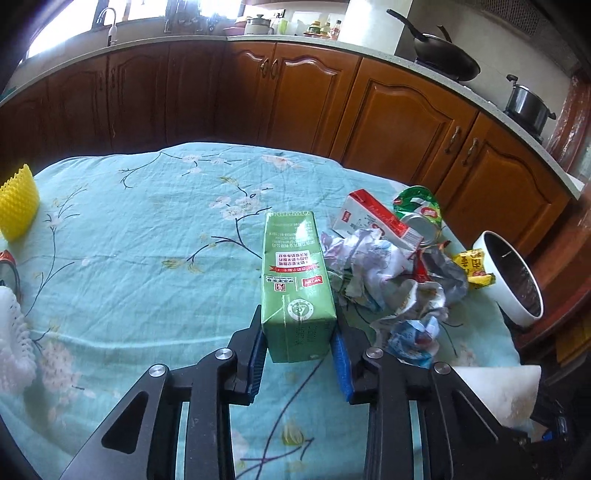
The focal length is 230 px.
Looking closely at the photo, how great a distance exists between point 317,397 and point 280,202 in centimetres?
21.8

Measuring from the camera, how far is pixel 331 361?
0.528 feet

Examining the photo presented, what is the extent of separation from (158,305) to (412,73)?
88.3 centimetres

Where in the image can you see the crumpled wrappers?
(388, 280)

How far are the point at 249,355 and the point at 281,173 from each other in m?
0.296

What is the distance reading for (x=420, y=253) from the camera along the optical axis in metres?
0.202

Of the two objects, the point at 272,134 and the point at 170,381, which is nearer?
the point at 170,381

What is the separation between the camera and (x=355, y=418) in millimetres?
133

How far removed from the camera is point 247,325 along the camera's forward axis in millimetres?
169

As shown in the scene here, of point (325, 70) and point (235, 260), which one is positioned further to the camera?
point (325, 70)

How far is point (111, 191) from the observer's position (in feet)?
0.736

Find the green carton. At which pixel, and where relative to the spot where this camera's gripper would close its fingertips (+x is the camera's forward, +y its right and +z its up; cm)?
(295, 280), offset (-2.0, -0.1, 2.1)

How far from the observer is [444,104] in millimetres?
533

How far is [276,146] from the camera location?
103.2cm

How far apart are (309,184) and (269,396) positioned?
0.894 ft

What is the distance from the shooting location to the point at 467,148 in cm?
56.0

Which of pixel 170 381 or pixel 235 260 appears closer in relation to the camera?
pixel 170 381

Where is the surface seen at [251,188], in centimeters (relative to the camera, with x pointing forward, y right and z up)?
(29.1, -6.1, 8.1)

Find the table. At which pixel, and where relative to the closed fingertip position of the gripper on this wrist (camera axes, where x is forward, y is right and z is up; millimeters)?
[129,266], offset (42, -155, 21)

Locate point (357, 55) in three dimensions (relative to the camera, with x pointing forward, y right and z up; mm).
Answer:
(596, 207, 703)
